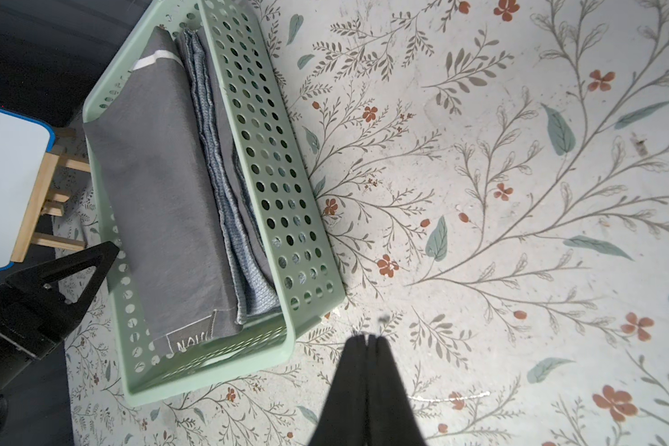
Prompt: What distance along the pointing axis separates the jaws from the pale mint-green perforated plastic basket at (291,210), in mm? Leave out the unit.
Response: 166

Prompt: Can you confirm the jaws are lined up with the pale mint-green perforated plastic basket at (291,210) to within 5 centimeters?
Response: No.

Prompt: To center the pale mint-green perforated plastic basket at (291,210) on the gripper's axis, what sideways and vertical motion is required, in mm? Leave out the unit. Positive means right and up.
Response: [-73, -54]

